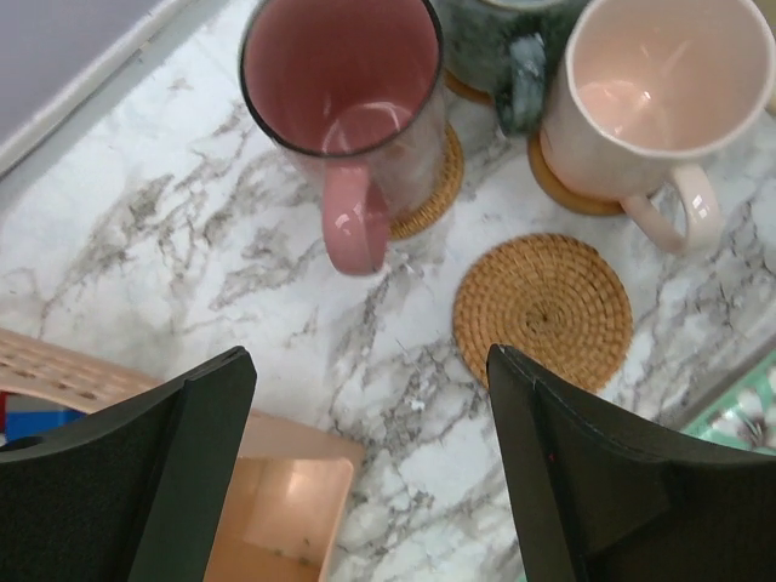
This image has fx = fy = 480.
Need the left-right offset of the tan cup located at (663, 79) wrt the fingertips. Answer in m.
Answer:
0.160 to the right
How far should the hand move laterally to line up with the pink mug located at (341, 84), in m?
Answer:
0.020 to the left
From the tips of the fingers, how far forward along the approach axis is the pink mug located at (341, 84), in m? Leave out the unit.
Answer:
0.182
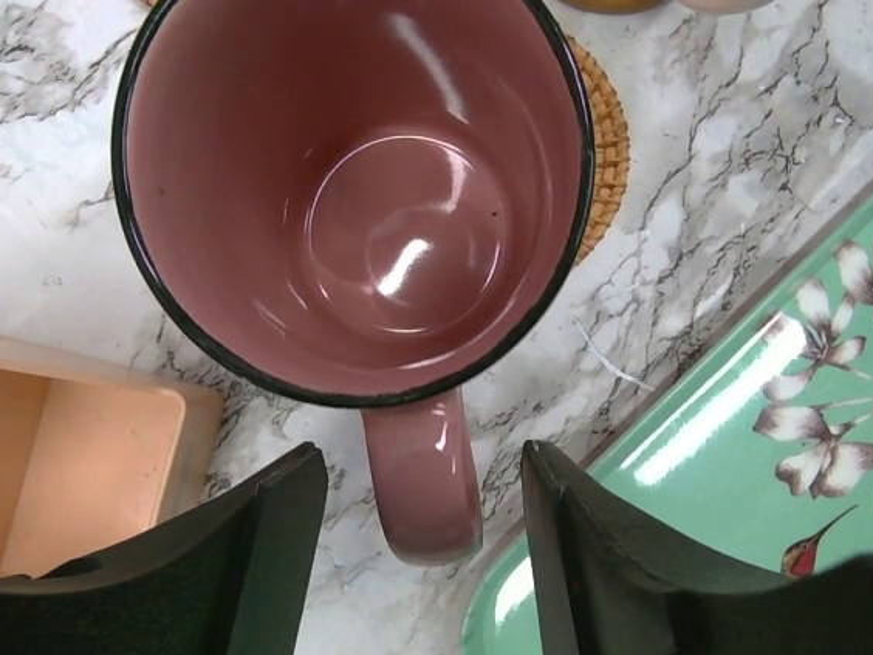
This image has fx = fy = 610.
Need the left-right offset of the pink mug wrt the fingertips. Answer in m.
Answer:
0.015 to the left
How far should the hand move laterally to line up with the floral tray located at (791, 452), in m?
Answer:
0.141 to the right
From the tips of the fingers, how far forward along the approach axis is the pink mug, in m? Leave out the unit.
Answer:
0.047
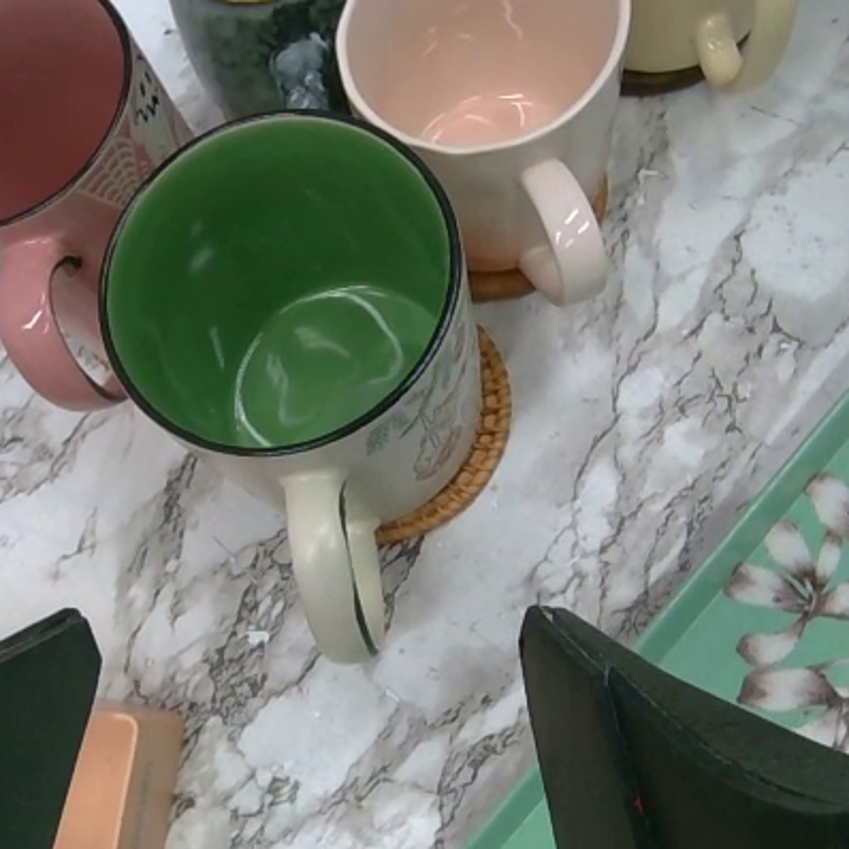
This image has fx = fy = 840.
Need the left-right offset of the pink mug located at (24, 111) wrt the fingertips. Answer in m.
Answer:
0.098 to the left
How far should the hand move laterally to line up with the woven coaster located at (493, 431), in m?
Answer:
0.064 to the right
From the tips of the fingers, how far forward along the approach axis is the green mug located at (289, 325), in m? Leave out the unit.
Answer:
0.187
